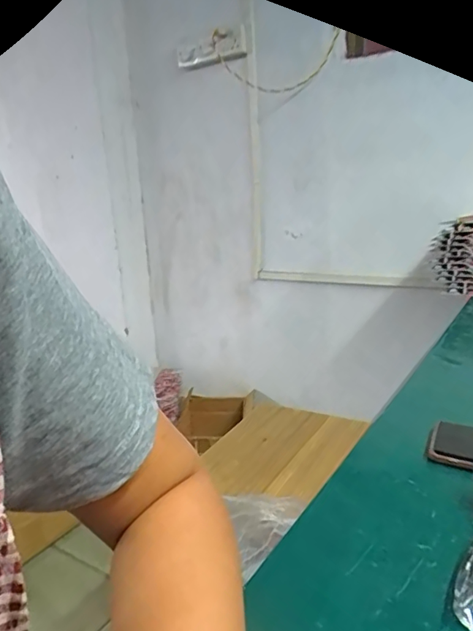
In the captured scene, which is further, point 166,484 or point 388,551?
point 388,551

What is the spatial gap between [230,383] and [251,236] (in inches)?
21.33

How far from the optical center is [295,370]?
5.573 ft

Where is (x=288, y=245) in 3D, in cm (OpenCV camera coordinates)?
(17.3, -23.2, 163.4)

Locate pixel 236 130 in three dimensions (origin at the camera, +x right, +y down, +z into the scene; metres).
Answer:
(0.001, -0.617, 1.630)

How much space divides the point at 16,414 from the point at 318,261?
4.678 ft

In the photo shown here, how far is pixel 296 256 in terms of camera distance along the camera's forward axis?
1.631 m

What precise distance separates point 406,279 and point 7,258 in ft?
3.952

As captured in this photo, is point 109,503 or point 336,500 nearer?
point 109,503

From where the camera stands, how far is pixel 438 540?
378 mm

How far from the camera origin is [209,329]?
186.7 centimetres

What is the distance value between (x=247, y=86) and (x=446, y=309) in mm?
890

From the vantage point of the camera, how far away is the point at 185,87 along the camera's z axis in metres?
1.648

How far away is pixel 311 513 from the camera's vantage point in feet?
1.328

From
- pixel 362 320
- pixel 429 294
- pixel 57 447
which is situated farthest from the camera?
pixel 362 320

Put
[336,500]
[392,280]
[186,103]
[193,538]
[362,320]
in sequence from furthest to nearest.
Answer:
[186,103], [362,320], [392,280], [336,500], [193,538]

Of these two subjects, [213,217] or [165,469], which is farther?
[213,217]

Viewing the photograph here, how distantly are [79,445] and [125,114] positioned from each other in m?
1.713

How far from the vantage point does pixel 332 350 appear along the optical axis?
1.596m

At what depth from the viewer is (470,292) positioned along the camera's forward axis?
1067mm

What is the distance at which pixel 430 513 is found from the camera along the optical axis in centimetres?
41.1

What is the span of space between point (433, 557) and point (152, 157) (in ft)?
5.540

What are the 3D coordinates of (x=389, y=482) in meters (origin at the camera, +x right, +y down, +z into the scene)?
(0.144, 0.157, 0.461)
